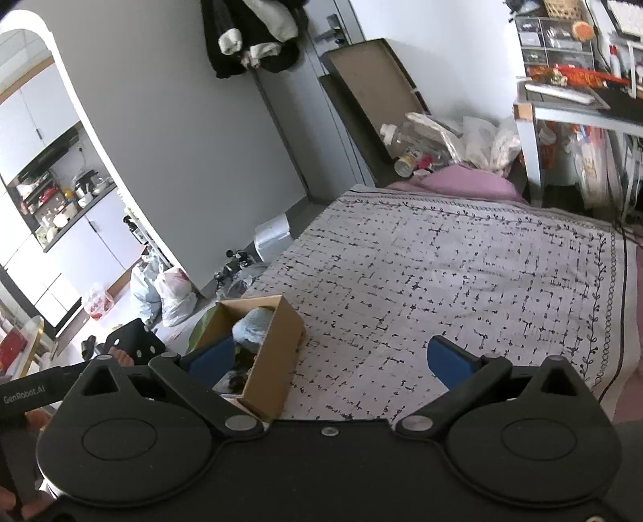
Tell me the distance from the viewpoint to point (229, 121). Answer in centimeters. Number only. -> 142.6
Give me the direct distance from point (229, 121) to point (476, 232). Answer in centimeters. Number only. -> 140.4
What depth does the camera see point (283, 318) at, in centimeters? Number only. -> 47.5
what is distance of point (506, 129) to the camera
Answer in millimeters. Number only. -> 650
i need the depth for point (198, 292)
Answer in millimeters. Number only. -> 1581
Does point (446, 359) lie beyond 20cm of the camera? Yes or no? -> no
